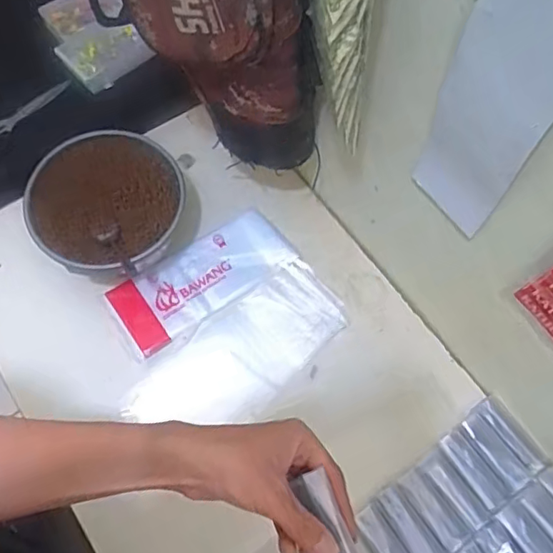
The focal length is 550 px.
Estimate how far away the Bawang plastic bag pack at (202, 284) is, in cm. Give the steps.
Endpoints: (123, 329), (283, 236)
Real span ≈ 25.4 cm
Span in pixels = √((283 - 123)² + (329 - 236)²) = 185 px
Depth = focal length · real span / span in pixels = 550 · 25.4 / 185 = 75.5 cm
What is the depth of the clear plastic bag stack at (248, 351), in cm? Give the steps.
Endpoints: (133, 421), (307, 264)
Real span ≈ 30.5 cm
Span in pixels = √((307 - 133)² + (421 - 264)²) = 234 px
Depth = focal length · real span / span in pixels = 550 · 30.5 / 234 = 71.7 cm
